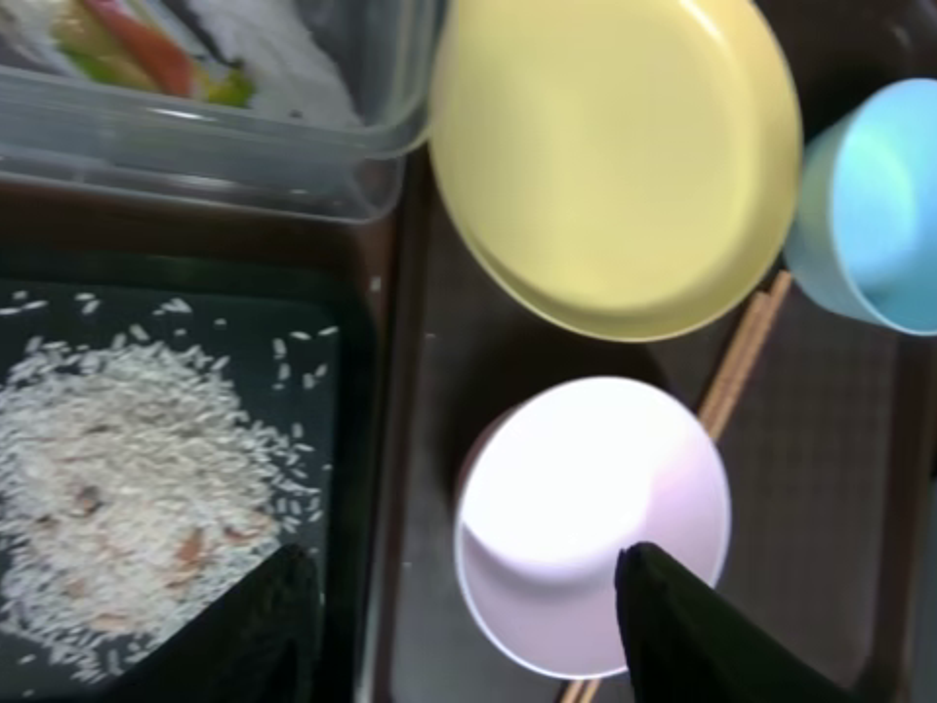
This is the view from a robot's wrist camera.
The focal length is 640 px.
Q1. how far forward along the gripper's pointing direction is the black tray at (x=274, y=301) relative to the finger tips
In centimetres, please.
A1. 16.8 cm.

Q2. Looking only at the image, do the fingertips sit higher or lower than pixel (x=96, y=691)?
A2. Higher.

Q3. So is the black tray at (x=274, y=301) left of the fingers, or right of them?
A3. Left.

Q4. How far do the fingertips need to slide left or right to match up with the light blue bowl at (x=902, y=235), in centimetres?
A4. Right: 23.8 cm.

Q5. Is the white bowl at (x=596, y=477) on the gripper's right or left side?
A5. Right.

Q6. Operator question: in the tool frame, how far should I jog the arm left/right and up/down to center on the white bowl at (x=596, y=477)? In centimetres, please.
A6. Right: 6.2 cm, down: 11.0 cm.

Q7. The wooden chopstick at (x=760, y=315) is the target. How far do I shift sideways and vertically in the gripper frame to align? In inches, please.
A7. Right: 5.9 in, down: 2.0 in.

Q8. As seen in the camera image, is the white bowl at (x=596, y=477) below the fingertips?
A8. No.

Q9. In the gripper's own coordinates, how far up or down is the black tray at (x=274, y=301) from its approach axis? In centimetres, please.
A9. Down: 2.2 cm.

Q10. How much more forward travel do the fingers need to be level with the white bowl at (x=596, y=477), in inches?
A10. 6.7 in.

